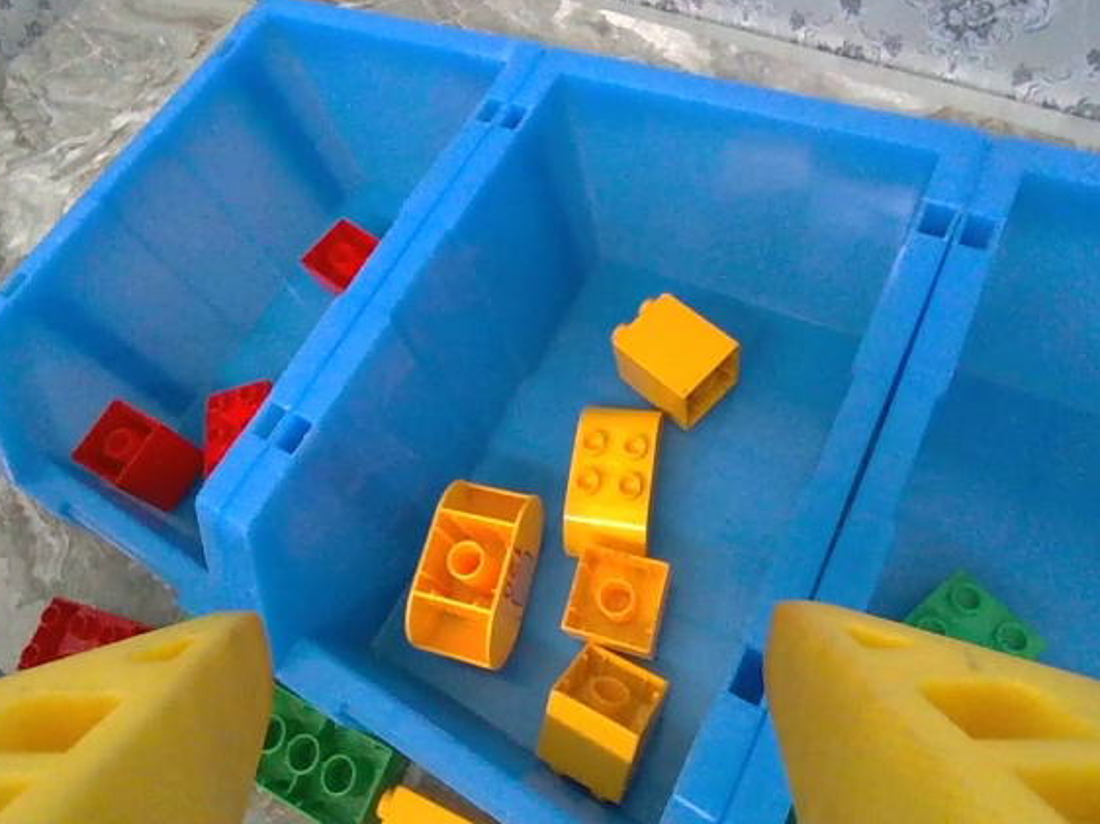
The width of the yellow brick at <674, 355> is 4.8 centimeters.
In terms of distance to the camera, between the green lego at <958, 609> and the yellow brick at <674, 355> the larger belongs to the yellow brick.
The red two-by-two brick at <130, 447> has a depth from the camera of 33.1 centimeters.
